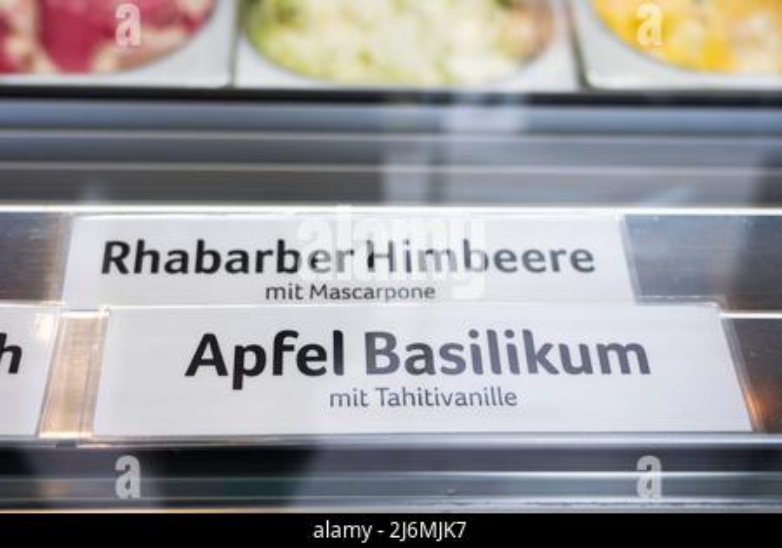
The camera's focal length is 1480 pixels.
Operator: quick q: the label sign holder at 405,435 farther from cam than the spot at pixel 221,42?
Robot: no
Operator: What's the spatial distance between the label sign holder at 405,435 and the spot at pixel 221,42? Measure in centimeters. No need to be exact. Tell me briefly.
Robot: About 16 cm.
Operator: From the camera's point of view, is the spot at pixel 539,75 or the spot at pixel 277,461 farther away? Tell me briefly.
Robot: The spot at pixel 539,75, I'd say.
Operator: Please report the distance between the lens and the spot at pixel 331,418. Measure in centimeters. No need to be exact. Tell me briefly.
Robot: 34 cm from the camera.
